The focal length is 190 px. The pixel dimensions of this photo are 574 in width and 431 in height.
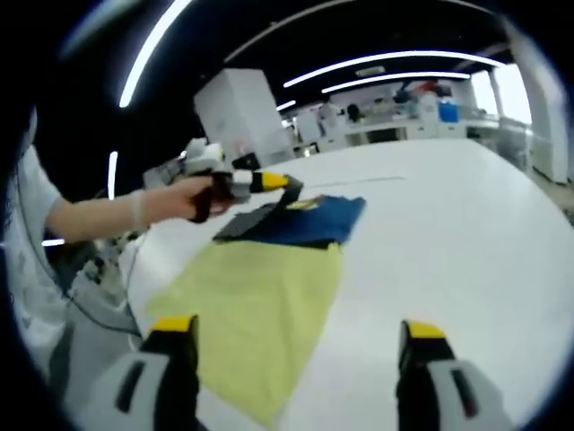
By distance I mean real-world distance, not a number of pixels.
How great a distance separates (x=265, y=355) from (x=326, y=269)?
13.3 cm

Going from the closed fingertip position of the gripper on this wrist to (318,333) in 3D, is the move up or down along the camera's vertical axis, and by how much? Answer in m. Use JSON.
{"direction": "down", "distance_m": 0.047}

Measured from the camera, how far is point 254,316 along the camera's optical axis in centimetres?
21.5

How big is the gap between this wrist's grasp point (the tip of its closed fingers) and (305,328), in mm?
69

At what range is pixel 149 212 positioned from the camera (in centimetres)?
23.2

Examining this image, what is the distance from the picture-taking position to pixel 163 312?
272 millimetres

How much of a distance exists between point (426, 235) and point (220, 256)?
387 mm

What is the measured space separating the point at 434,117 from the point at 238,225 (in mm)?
2491

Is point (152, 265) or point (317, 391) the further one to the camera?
point (152, 265)

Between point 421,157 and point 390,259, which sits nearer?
point 390,259

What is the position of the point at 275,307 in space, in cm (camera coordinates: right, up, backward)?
(-2.4, -9.3, -21.7)

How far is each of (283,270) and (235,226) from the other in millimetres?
267

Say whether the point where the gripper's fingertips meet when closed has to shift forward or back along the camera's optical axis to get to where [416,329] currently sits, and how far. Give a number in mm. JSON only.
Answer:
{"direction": "back", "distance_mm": 50}

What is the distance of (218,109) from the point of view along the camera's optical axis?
2398 mm

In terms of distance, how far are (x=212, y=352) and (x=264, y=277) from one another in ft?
0.45

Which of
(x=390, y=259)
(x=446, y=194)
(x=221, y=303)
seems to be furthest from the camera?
(x=446, y=194)

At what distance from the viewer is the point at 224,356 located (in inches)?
6.77

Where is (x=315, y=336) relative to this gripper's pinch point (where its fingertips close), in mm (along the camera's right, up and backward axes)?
(8, -49, -40)

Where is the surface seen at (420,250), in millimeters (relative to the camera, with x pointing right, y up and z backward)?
(165, -24, -210)

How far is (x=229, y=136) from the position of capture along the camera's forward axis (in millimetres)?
2624

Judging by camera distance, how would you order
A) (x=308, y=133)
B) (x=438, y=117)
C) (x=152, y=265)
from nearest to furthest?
(x=152, y=265)
(x=438, y=117)
(x=308, y=133)

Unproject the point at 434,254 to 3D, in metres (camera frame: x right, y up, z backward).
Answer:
(0.178, -0.029, -0.193)

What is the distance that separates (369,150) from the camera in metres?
0.82

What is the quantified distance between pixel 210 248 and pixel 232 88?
2.88 meters

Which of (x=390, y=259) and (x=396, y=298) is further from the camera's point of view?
(x=390, y=259)

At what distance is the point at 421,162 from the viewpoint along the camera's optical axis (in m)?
0.48

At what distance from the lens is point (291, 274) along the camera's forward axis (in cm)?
26.0
